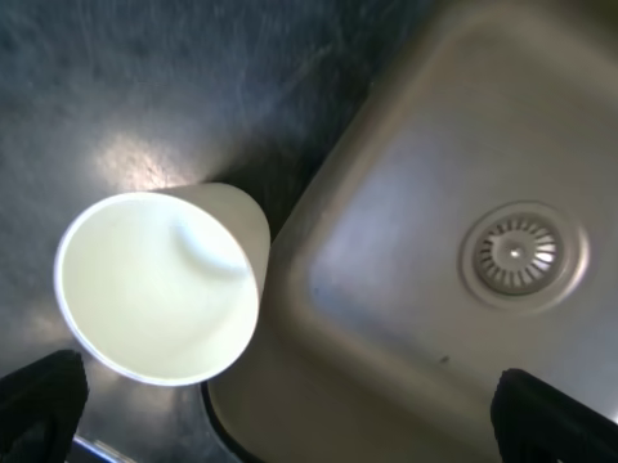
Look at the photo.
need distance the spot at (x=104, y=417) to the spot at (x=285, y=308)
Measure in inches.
About 7.1 inches
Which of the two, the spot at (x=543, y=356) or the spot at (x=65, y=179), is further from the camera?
The spot at (x=543, y=356)
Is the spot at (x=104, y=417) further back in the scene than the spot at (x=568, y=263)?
No
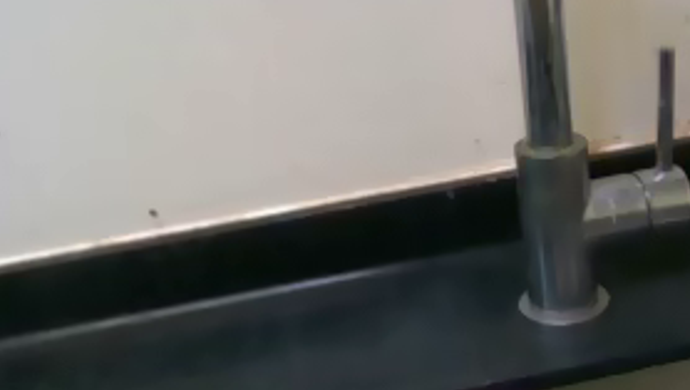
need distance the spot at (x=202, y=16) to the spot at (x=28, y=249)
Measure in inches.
About 7.0 inches
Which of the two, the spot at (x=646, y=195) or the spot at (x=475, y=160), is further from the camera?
The spot at (x=475, y=160)
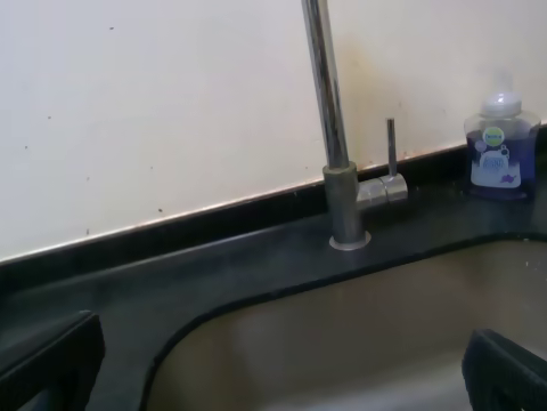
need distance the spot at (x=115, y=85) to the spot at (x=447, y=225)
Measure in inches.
About 16.7 inches
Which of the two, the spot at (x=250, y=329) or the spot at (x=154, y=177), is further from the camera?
The spot at (x=154, y=177)
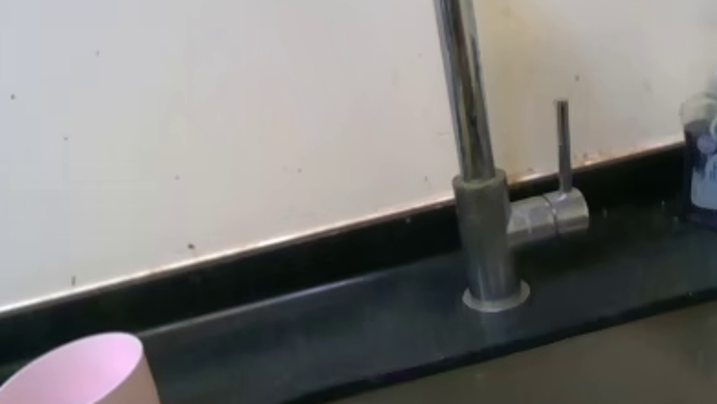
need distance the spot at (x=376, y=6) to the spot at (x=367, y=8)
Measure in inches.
About 0.3 inches
